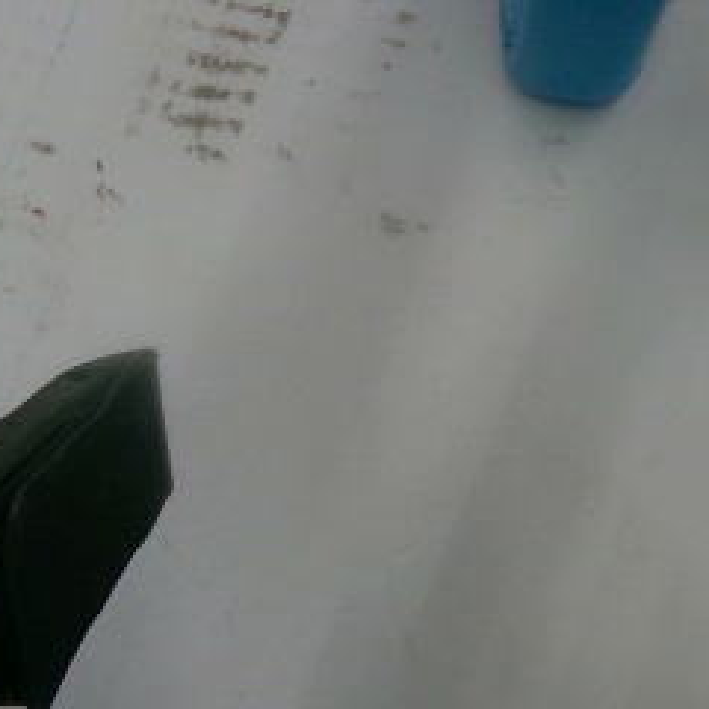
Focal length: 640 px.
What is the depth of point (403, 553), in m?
0.185
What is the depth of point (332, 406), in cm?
19.4
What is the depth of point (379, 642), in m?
0.181
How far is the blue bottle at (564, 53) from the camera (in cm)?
18.4
